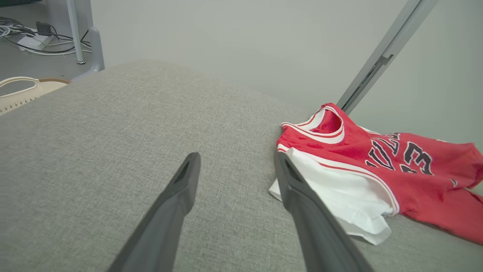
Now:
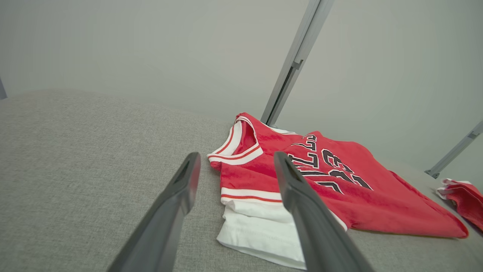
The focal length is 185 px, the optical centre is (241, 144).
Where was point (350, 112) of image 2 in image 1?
[436, 121]
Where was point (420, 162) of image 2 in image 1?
out of view
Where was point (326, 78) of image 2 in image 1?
[415, 78]
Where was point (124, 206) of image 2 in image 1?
[239, 171]
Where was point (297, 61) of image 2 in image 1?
[386, 56]
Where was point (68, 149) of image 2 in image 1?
[186, 113]
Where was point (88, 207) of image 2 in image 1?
[211, 165]
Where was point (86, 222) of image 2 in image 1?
[212, 178]
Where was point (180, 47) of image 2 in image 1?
[262, 31]
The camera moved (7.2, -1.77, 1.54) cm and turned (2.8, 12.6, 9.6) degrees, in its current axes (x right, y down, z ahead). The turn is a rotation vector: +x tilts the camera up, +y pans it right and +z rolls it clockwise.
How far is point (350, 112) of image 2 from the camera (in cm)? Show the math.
Same point in image 1: (436, 121)
Lens distortion: too large to triangulate
Depth ~ 76.8 cm
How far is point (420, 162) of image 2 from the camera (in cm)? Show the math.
Same point in image 1: out of view, so can't triangulate
Depth ~ 96.4 cm
